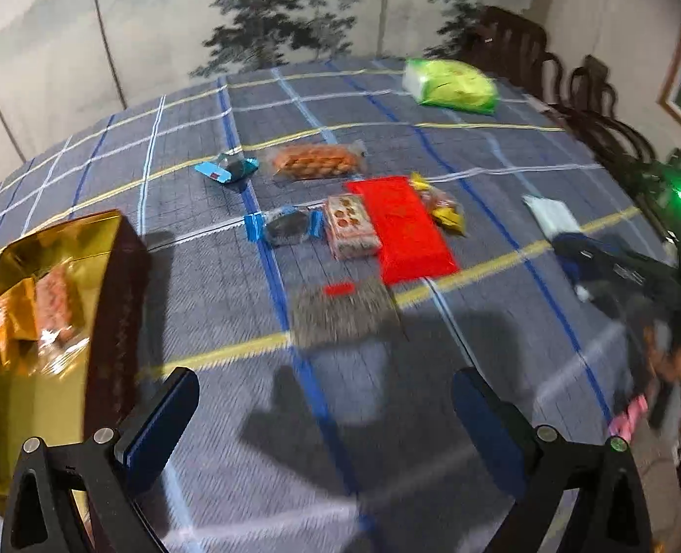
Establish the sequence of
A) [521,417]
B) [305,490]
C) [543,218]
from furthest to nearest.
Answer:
[543,218] → [305,490] → [521,417]

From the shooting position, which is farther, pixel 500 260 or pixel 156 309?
pixel 500 260

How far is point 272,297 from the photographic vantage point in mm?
200

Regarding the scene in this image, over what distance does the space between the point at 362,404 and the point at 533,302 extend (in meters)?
0.16

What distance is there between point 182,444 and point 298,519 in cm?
8.1

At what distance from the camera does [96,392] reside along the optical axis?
0.11 metres

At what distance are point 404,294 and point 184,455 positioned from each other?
17.8cm

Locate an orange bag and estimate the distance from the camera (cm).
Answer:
(318, 160), 26.0 cm

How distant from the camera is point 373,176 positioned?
277 millimetres

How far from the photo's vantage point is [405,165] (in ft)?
0.95

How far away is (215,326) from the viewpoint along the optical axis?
0.18 m

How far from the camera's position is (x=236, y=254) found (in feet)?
0.72

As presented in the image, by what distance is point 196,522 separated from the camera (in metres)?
0.12

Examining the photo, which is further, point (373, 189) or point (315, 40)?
point (315, 40)

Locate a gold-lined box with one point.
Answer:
(40, 327)

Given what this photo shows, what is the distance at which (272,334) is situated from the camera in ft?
0.61

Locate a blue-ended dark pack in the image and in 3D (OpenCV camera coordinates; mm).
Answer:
(284, 228), at (-41, -35, 217)

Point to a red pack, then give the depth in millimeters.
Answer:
(405, 228), 223 millimeters

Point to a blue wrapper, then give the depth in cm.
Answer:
[228, 170], 24.2 cm

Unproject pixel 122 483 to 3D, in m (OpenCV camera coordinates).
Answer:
(-0.051, 0.049, 0.044)

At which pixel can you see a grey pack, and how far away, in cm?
(342, 312), 19.7 cm

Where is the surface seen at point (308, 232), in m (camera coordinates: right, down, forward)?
(-0.024, -0.034, 0.227)

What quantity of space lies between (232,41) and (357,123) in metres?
0.77
